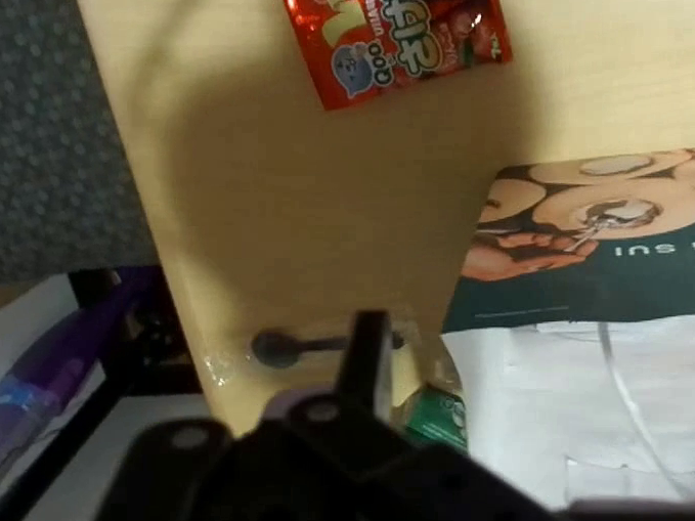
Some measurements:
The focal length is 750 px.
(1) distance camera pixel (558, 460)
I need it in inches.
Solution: About 15.8 inches
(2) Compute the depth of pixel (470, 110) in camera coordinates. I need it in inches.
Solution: About 21.7 inches
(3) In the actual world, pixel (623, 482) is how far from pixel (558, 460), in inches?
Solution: About 1.5 inches
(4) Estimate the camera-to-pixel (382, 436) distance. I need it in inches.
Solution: About 4.3 inches
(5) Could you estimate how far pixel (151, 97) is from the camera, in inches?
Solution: About 24.5 inches
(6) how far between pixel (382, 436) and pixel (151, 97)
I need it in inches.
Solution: About 22.0 inches
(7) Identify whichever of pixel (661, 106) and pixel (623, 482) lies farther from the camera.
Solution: Pixel (661, 106)
